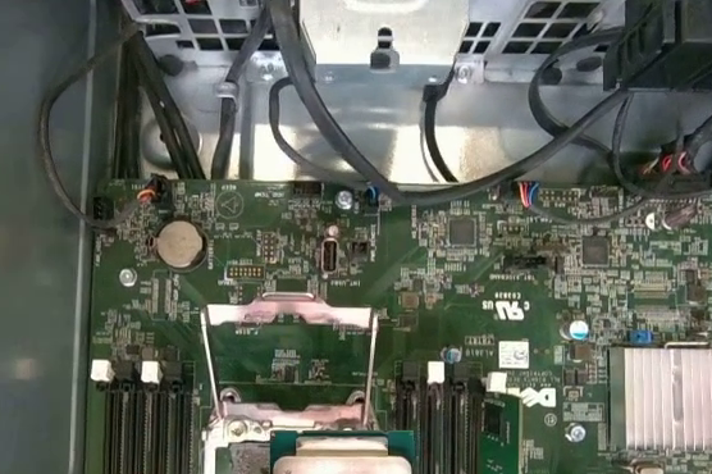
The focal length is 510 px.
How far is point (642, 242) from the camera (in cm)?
22.0
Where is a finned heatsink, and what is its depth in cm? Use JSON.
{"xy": [669, 397], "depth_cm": 20.6}
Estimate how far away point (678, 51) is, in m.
0.15
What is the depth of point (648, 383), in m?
0.21
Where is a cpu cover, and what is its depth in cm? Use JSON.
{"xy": [252, 313], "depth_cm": 22.0}
